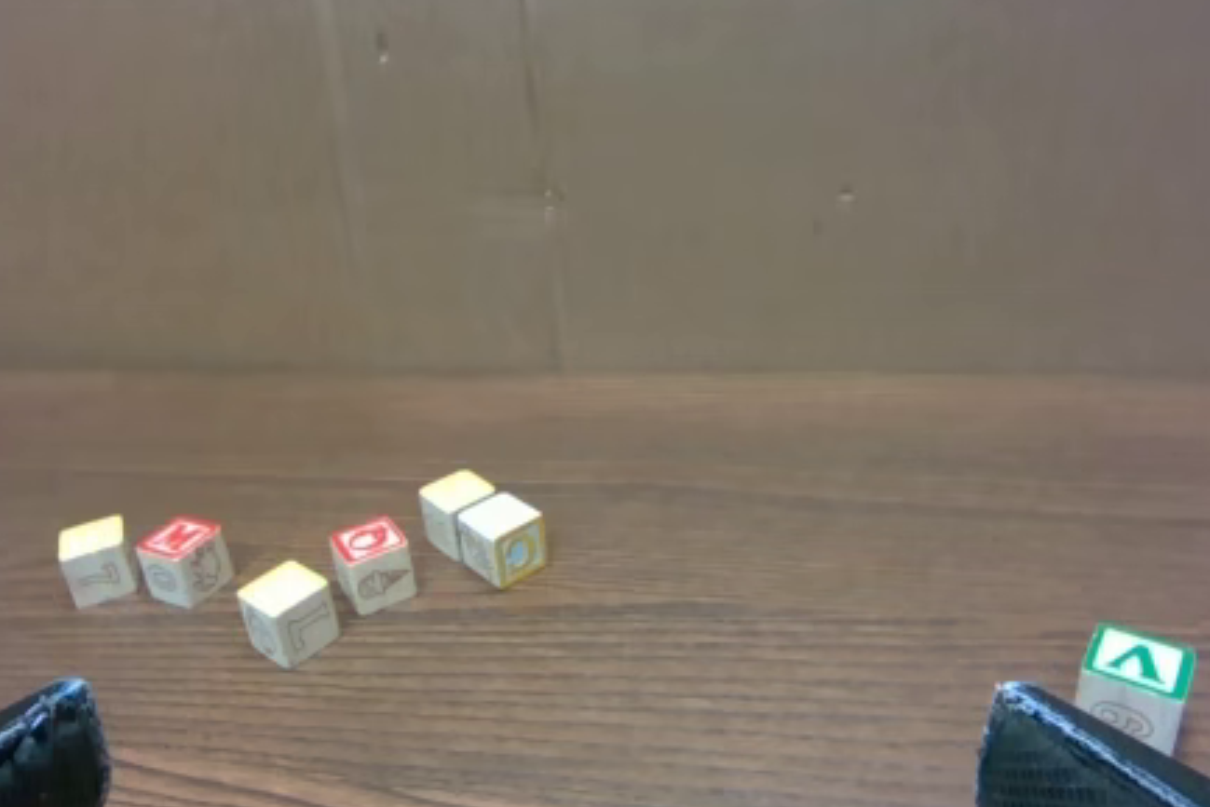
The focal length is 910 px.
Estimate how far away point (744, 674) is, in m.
0.363
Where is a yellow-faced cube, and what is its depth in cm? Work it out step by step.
Position in the image: (286, 601)
Edge pixels: (269, 571), (310, 653)
Size in the image = √((310 − 269)² + (653 − 571)²) = 92 px
Real size ≈ 4.1 cm
Distance = focal length × real size ÷ size in the image = 910 × 4.1 ÷ 92 = 40.6 cm
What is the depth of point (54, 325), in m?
0.781
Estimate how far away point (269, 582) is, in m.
0.403
